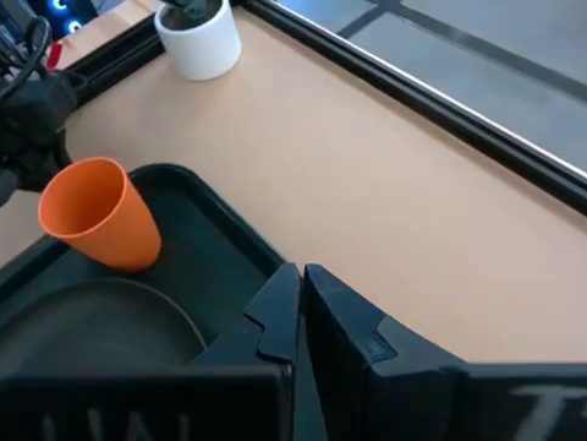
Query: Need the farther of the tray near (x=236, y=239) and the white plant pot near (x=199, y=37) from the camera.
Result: white plant pot
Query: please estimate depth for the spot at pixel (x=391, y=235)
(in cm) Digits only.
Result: 38.3
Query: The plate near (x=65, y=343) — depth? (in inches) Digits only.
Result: 14.5
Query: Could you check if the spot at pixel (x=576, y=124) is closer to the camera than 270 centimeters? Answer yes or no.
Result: yes
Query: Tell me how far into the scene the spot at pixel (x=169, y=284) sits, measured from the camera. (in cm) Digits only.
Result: 39.1
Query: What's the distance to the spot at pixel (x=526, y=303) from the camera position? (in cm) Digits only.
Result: 32.6
